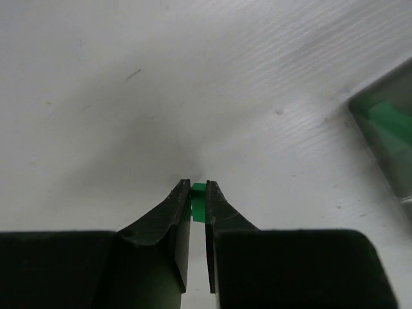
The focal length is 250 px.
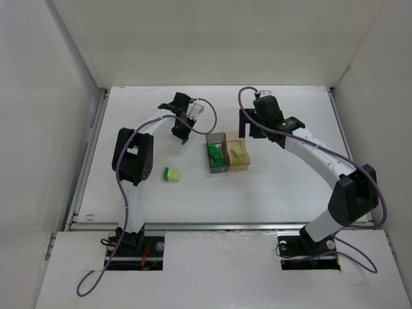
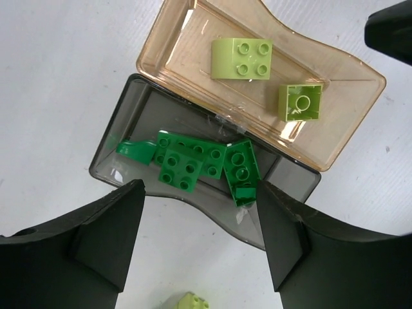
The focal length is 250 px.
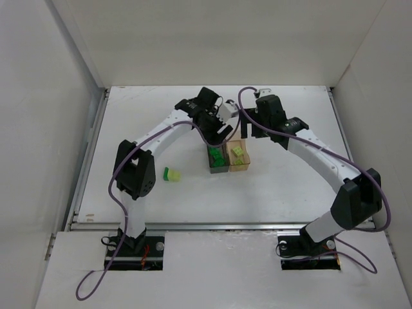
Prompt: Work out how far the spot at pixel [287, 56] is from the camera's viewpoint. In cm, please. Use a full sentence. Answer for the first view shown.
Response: The image puts the spot at pixel [287, 56] at a depth of 12.6 cm.

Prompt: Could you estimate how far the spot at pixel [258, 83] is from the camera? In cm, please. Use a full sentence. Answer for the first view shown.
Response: The depth of the spot at pixel [258, 83] is 13.2 cm.

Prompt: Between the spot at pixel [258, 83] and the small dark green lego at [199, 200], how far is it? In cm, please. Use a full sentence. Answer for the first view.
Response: Going straight from the small dark green lego at [199, 200] to the spot at pixel [258, 83] covers 7.2 cm.

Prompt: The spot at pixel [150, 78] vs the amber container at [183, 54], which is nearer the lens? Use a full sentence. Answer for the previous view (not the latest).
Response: Between the spot at pixel [150, 78] and the amber container at [183, 54], the one more in the foreground is the spot at pixel [150, 78].

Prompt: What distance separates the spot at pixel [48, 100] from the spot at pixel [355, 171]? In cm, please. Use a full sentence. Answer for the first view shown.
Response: Going straight from the spot at pixel [48, 100] to the spot at pixel [355, 171] covers 18.5 cm.

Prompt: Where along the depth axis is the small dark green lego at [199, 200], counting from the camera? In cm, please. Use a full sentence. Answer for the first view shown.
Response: The small dark green lego at [199, 200] is at a depth of 14.5 cm.

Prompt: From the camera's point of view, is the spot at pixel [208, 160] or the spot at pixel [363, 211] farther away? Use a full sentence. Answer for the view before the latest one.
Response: Between the spot at pixel [363, 211] and the spot at pixel [208, 160], the more distant from the lens is the spot at pixel [363, 211].

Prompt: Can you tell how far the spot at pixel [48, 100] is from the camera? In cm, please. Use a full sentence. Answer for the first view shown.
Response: Measured from the camera, the spot at pixel [48, 100] is 13.7 cm away.

